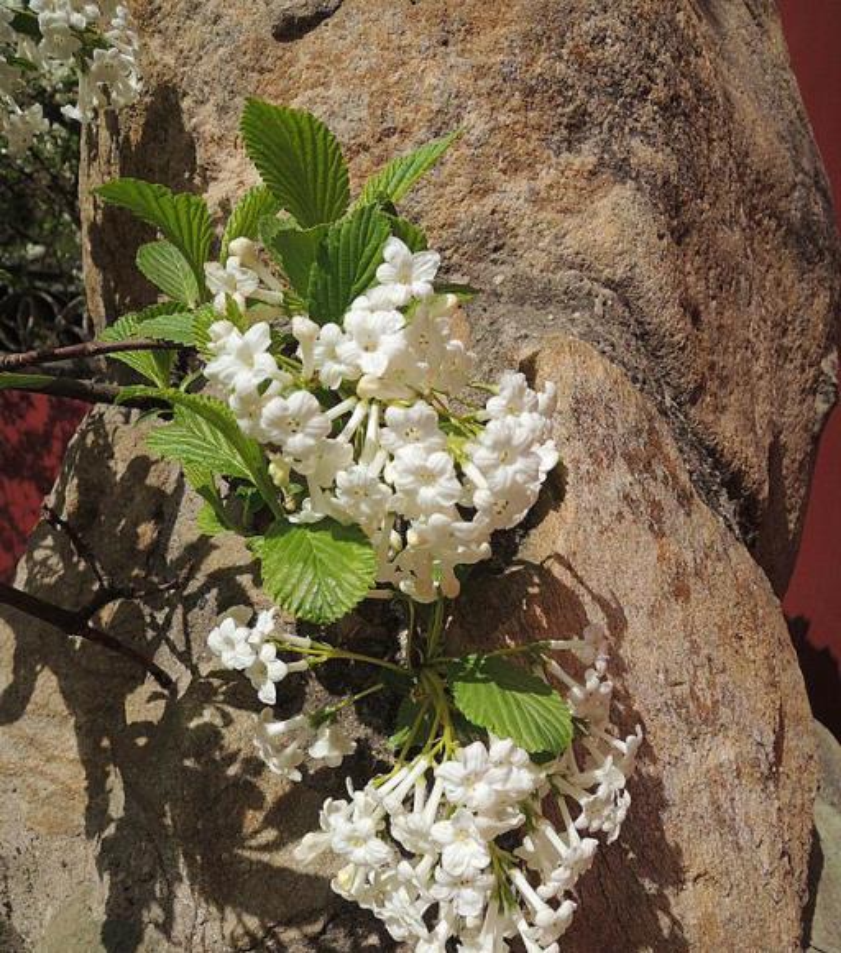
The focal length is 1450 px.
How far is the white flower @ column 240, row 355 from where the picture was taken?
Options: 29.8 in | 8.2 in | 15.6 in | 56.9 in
15.6 in
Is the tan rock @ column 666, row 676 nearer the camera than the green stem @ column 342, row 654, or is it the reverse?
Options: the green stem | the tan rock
the green stem
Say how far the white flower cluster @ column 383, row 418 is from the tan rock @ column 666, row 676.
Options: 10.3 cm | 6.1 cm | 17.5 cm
17.5 cm
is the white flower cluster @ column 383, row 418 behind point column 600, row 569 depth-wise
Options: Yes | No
No
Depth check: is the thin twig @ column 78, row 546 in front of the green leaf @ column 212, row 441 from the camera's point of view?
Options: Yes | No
No
